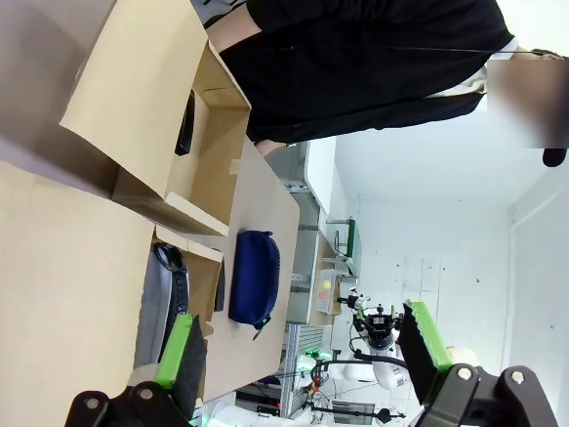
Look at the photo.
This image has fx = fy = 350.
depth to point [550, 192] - 2.6 meters
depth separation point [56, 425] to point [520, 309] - 2.7 meters
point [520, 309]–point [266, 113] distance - 3.4 meters
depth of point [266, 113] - 0.9 meters
